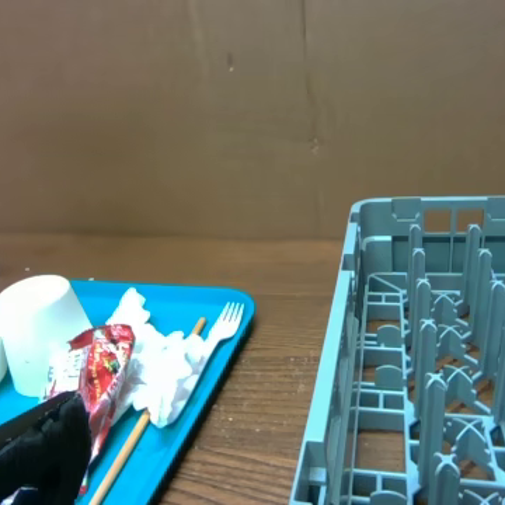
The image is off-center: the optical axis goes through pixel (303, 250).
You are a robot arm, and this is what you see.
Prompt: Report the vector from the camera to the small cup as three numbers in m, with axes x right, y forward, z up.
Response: (-0.212, 0.366, -0.049)

